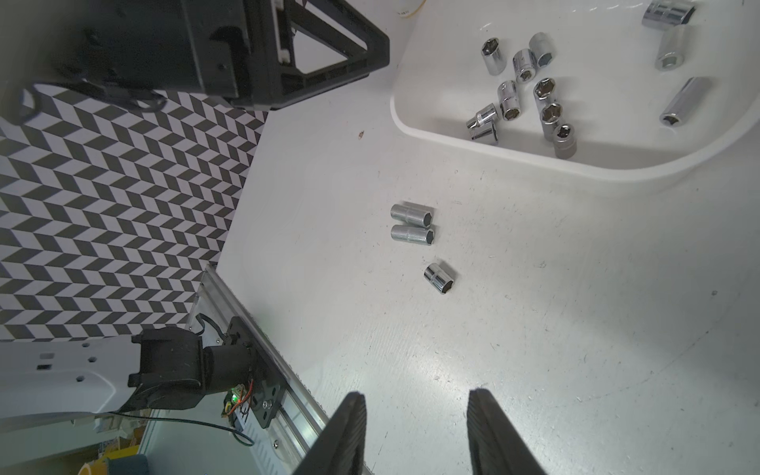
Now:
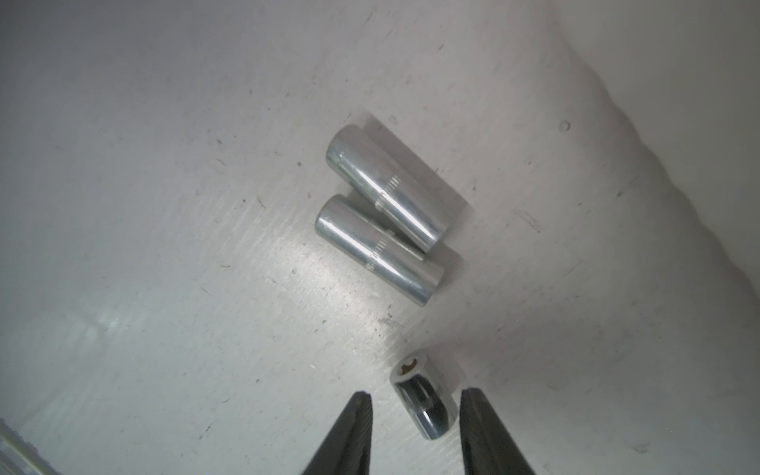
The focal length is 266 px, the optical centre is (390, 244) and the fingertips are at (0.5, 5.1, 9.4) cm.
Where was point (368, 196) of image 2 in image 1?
[404, 220]
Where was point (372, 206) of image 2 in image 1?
[406, 222]
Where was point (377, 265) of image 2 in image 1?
[410, 238]
